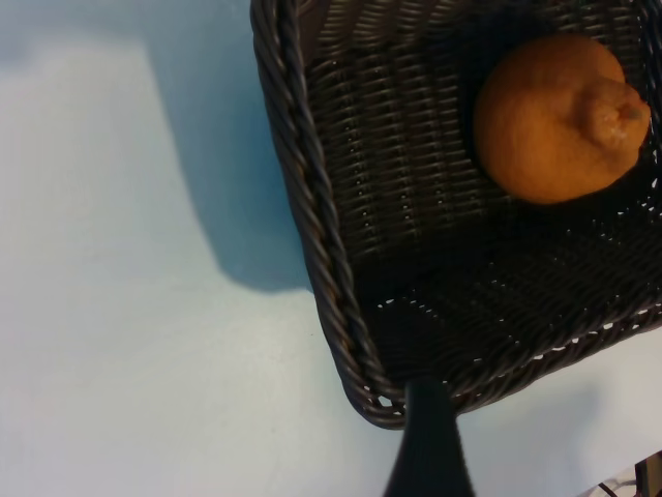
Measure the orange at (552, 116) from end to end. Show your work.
Actual size ~ 8.9 cm
Edges: (510, 54), (601, 189)
Size in pixels = sqrt((601 - 510)**2 + (189 - 54)**2) = 163 px
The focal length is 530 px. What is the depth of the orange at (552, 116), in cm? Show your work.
Distance from the camera = focal length * actual size / size in pixels = 530 * 8.9 / 163 = 28.9 cm
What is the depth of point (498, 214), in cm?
34.2
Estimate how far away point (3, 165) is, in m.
0.250
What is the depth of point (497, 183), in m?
0.337
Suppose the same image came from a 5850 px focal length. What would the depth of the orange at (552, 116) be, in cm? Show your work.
Distance from the camera = focal length * actual size / size in pixels = 5850 * 8.9 / 163 = 319.4 cm
